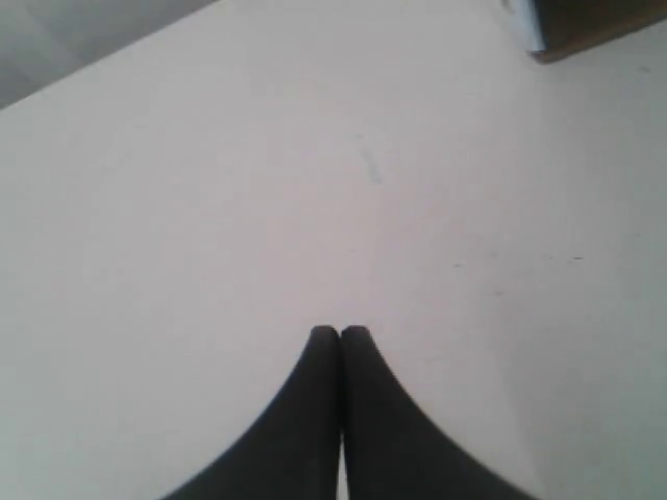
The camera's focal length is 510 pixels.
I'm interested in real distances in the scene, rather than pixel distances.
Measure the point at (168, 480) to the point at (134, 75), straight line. 34.1 centimetres
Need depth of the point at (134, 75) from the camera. 44.9 centimetres
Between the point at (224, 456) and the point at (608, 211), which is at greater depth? the point at (608, 211)
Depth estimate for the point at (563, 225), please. 23.0 centimetres
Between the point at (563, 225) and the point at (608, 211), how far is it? 1.9 centimetres
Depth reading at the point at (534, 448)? 18.7 centimetres
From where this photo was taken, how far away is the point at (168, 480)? 23.3 centimetres
